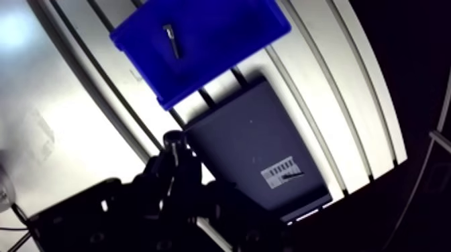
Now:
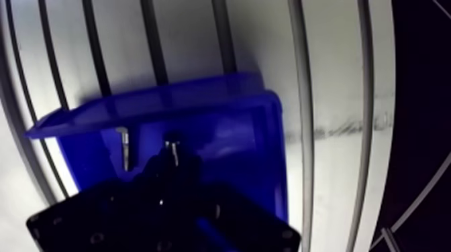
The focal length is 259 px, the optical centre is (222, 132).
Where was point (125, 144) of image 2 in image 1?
[172, 39]
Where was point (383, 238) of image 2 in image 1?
[435, 141]
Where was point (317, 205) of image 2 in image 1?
[311, 31]
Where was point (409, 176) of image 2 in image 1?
[428, 72]
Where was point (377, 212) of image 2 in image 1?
[358, 23]
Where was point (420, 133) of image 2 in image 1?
[418, 28]
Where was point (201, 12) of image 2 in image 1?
out of view
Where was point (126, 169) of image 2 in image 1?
[178, 58]
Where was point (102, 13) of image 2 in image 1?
out of view
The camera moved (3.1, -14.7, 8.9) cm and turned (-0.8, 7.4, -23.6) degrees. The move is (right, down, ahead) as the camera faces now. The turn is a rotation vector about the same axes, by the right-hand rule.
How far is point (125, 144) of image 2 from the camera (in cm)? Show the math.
In image 1: (172, 39)
Lens distortion: too large to triangulate
Depth by eye ≈ 19.1 cm
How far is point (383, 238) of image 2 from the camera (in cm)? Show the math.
In image 1: (435, 141)
Lens distortion: too large to triangulate
Depth by eye ≈ 143.2 cm
